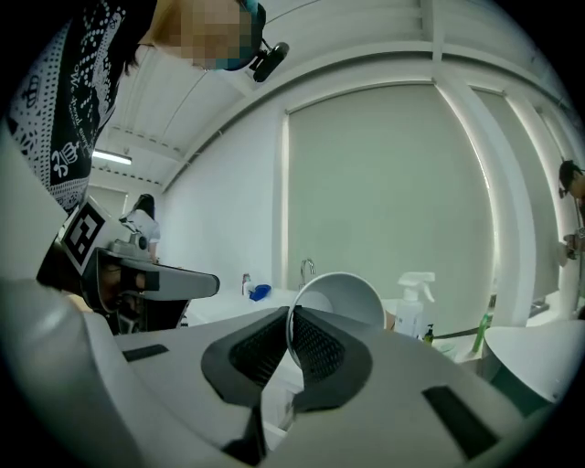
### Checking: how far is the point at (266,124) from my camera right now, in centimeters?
111.5 cm.

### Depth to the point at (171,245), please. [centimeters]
205.3 cm.

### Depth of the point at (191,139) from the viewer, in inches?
69.0 in.

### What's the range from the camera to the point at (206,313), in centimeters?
52.0 cm.

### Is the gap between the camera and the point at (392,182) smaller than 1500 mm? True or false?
True.

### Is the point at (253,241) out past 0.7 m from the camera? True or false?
True.

